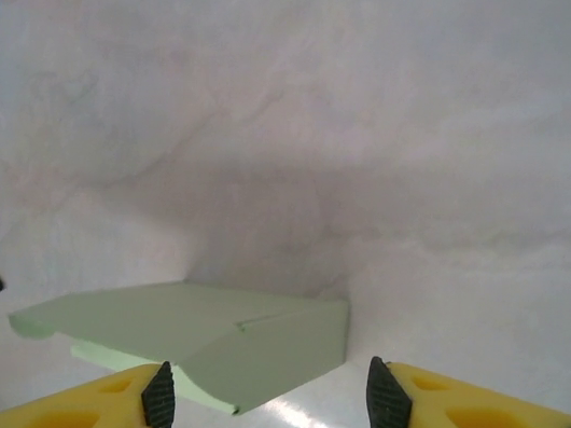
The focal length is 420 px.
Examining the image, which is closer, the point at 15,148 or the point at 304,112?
the point at 304,112

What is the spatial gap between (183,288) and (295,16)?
221 millimetres

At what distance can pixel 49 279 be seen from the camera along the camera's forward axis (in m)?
0.49

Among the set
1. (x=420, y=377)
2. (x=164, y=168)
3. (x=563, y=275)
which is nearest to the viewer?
(x=420, y=377)

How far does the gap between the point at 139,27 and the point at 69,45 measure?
140 millimetres

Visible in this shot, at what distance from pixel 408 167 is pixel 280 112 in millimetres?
107

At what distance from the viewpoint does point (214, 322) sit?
0.670ft

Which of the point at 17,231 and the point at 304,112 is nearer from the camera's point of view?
the point at 304,112

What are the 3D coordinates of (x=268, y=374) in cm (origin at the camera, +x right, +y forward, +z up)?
(-0.8, 20.0, -7.7)

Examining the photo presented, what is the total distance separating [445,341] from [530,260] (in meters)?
0.06

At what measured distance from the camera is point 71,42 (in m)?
0.50

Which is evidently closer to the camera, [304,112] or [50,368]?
[304,112]

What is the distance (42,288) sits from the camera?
496 millimetres

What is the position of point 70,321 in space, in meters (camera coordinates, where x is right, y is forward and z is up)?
(-0.116, 0.220, -0.058)

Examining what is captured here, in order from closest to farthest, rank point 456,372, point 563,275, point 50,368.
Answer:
point 563,275 < point 456,372 < point 50,368

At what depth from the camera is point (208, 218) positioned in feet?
1.14

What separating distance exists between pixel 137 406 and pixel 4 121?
671 millimetres

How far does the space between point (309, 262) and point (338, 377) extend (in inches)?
3.02

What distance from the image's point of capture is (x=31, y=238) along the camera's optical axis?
0.52m

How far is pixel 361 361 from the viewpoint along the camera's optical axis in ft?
0.86

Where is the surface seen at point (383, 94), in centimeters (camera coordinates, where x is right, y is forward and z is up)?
(6.1, 27.0, 7.5)

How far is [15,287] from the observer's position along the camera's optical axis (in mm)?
536

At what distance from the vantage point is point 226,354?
17.7 cm
